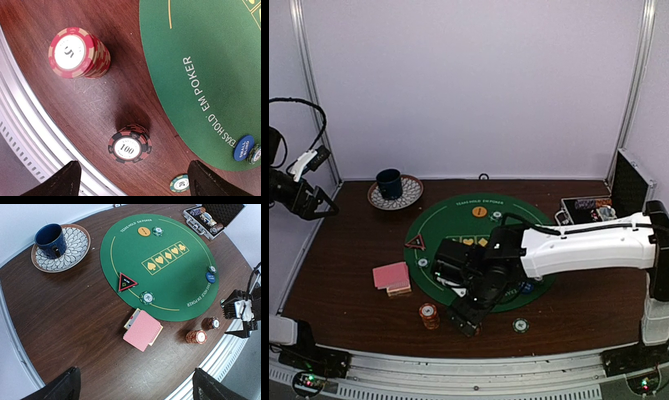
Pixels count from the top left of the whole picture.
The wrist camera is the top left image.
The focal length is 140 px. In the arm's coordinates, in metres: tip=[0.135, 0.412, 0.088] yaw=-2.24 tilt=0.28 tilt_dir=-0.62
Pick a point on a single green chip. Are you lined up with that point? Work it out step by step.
Single green chip: at (179, 183)
Spot straight below the gripper: (135, 146)
Gap right in the picture ≈ 0.068 m
Gap up in the picture ≈ -0.094 m
Picture right, in the arm's axes = (cos(yaw), sin(yaw)) = (cos(-2.24), sin(-2.24)) = (-0.620, -0.784)
Picture up, in the arm's axes = (-sin(yaw), cos(yaw)) = (0.784, -0.620)
Move = gap right × picture right + gap up × picture up = 0.068 × (-0.620, -0.784) + (-0.094) × (0.784, -0.620) = (-0.116, 0.005) m
Target = tip + move = (0.135, 0.412) + (-0.116, 0.005) = (0.019, 0.417) m
Length of the move = √((-0.116)² + 0.005²) = 0.116 m
Lined up (within 0.02 m)? 0.116 ≥ 0.02, so no
